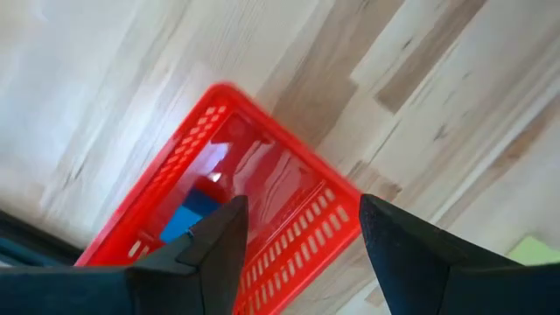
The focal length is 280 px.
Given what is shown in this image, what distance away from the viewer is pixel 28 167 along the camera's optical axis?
191 millimetres

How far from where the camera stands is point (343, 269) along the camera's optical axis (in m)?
0.234

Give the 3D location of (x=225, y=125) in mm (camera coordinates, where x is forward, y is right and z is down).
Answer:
(191, -38, -23)

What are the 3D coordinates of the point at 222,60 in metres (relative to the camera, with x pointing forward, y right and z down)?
(0.180, -0.038, -0.063)

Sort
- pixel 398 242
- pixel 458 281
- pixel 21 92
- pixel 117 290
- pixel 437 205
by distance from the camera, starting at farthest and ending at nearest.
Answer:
pixel 437 205
pixel 21 92
pixel 398 242
pixel 458 281
pixel 117 290

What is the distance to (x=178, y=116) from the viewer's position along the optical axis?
18.8 centimetres

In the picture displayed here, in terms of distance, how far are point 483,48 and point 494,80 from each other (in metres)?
0.024

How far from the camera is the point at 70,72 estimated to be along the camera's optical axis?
175 millimetres

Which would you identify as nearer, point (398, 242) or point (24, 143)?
point (398, 242)

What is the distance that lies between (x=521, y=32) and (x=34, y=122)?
0.327 metres

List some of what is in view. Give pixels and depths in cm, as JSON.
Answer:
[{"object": "red bin", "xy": [263, 187], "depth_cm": 20.7}, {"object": "blue block", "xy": [185, 220], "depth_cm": 18.0}]

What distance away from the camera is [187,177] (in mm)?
200

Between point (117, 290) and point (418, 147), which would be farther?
point (418, 147)

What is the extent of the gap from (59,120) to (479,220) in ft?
1.045

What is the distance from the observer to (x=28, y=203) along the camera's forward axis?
19.8 centimetres

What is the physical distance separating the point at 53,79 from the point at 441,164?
0.271 m

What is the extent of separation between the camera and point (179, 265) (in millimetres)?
57

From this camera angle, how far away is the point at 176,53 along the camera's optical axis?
17.7cm
